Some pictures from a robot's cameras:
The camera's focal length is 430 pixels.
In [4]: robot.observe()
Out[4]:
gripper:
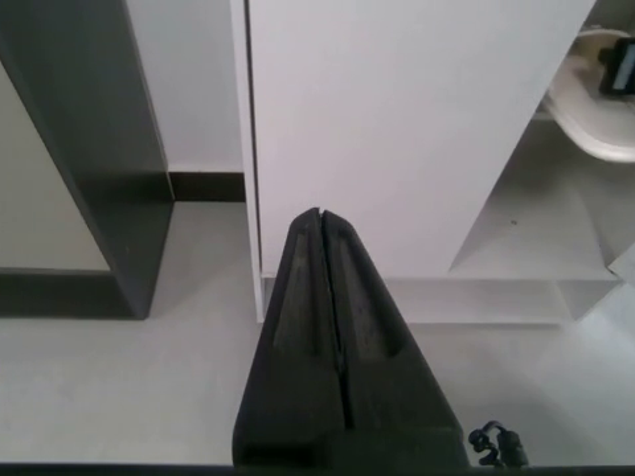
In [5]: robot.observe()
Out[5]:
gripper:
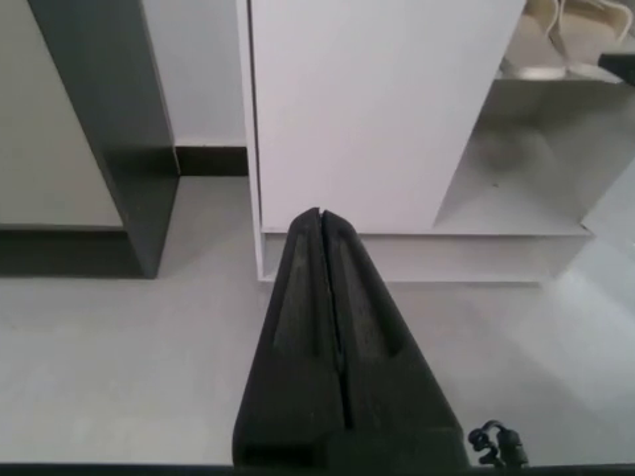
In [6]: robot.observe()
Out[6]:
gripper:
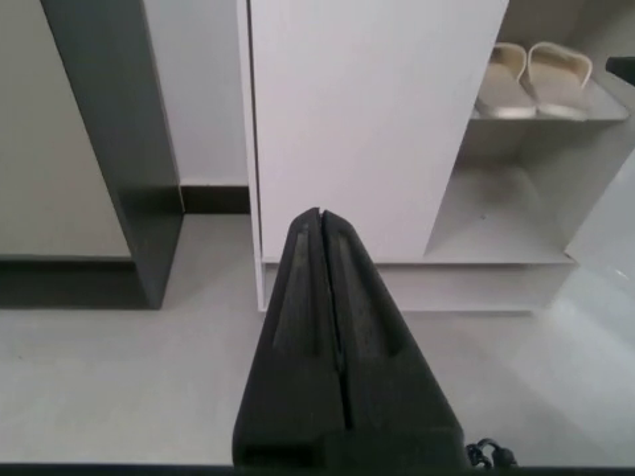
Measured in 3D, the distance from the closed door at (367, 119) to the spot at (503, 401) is 44.4cm.
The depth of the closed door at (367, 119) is 46.7cm.
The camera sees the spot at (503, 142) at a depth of 77.3cm.
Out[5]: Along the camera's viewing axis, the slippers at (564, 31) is 51.9cm out.
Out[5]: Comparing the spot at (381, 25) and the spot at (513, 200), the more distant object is the spot at (513, 200).
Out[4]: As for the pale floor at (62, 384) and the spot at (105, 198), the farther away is the pale floor at (62, 384).
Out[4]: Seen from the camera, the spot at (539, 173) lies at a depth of 66.3cm.
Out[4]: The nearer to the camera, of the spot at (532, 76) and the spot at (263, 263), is the spot at (532, 76).
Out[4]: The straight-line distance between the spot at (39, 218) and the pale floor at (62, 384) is 25.3cm.
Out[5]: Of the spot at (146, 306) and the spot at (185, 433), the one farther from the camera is the spot at (146, 306).
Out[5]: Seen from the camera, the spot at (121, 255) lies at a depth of 66.5cm.
